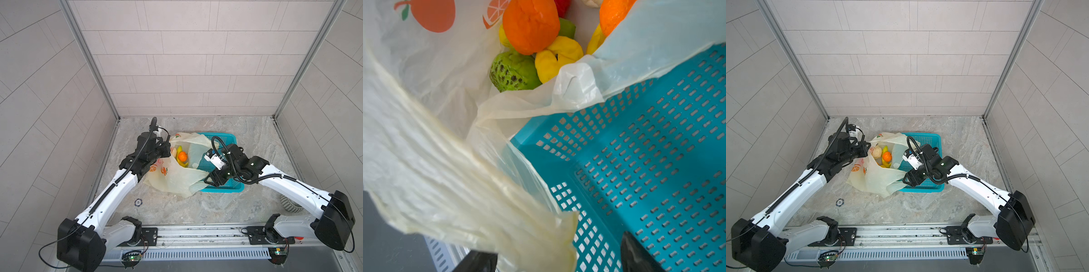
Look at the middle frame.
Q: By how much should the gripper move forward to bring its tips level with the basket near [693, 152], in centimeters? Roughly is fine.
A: Around 11 cm to go.
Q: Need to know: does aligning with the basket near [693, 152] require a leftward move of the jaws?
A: nope
